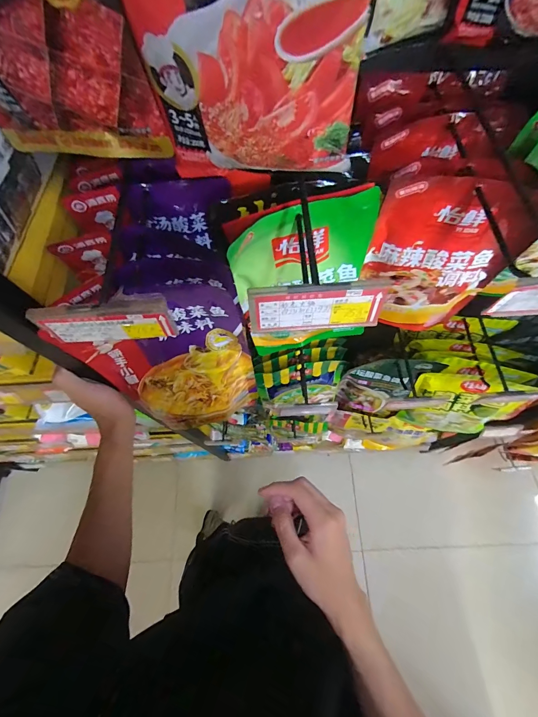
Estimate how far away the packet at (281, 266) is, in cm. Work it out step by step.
Edges: (226, 253), (377, 219)
Real size ≈ 20.9 cm
Size in pixels = √((377 − 226)² + (253 − 219)²) = 155 px
Focal length ≈ 320 px
Depth = focal length × real size ÷ size in pixels = 320 × 20.9 ÷ 155 = 43.1 cm
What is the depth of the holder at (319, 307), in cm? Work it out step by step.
Edges: (249, 312), (384, 302)
Real size ≈ 10.3 cm
Size in pixels = √((384 − 249)² + (312 − 302)²) = 135 px
Depth = focal length × real size ÷ size in pixels = 320 × 10.3 ÷ 135 = 24.4 cm
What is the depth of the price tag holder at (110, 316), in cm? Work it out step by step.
Edges: (34, 324), (170, 312)
Real size ≈ 10.7 cm
Size in pixels = √((170 − 34)² + (324 − 312)²) = 137 px
Depth = focal length × real size ÷ size in pixels = 320 × 10.7 ÷ 137 = 25.0 cm
